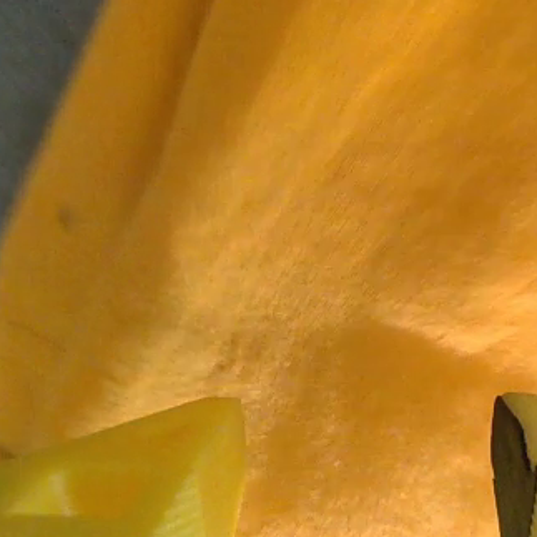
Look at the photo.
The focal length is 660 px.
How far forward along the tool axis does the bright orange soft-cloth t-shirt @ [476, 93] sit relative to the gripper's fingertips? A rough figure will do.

0.06 metres

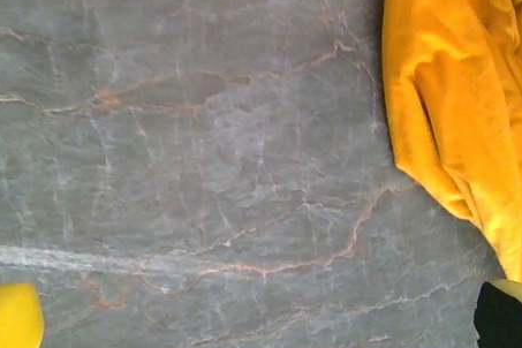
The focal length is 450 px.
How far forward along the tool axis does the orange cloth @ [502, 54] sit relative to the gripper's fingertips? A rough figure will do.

0.19 metres

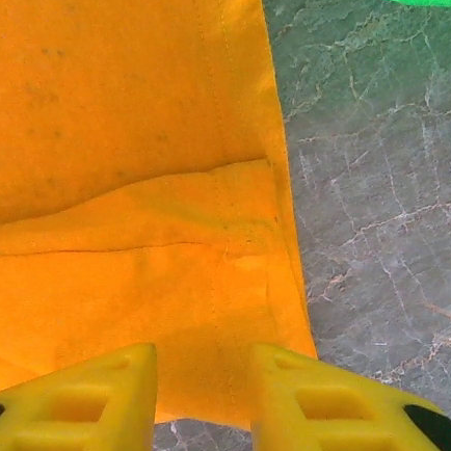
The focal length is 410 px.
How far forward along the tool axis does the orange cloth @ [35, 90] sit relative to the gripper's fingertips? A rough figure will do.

0.06 metres

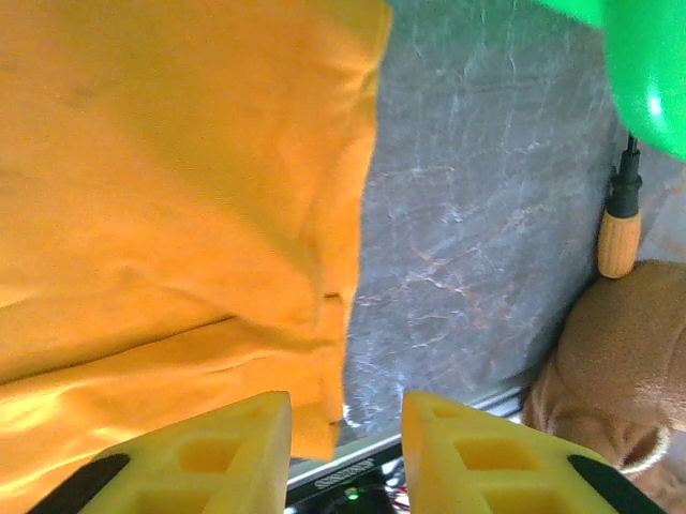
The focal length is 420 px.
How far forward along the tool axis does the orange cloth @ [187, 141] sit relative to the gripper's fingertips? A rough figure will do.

0.07 metres

